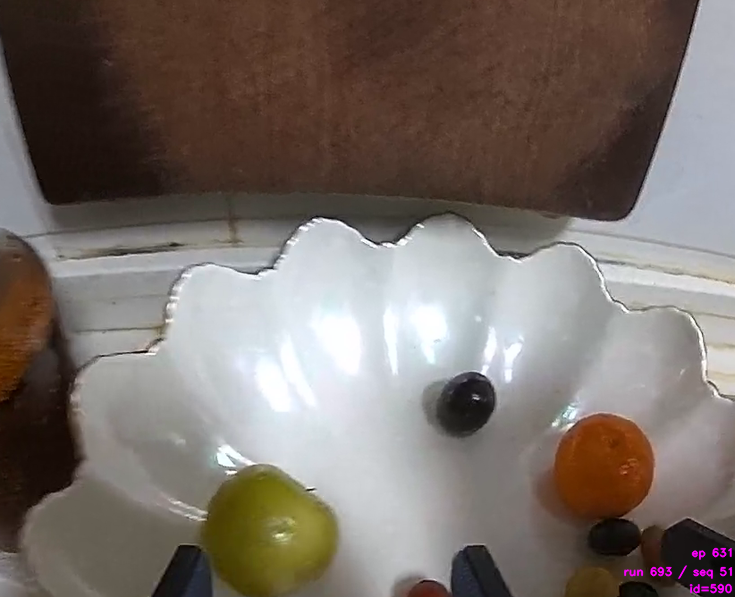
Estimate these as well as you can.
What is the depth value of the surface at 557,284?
259 mm

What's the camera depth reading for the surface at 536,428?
248 mm

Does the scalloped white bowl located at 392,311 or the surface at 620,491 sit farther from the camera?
The scalloped white bowl located at 392,311

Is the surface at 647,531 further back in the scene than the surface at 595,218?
No

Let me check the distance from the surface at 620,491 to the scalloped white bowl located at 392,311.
134 mm

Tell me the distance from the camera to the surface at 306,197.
267 mm

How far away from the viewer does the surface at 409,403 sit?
254 mm

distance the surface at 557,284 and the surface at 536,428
70 mm

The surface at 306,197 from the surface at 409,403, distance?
111 mm

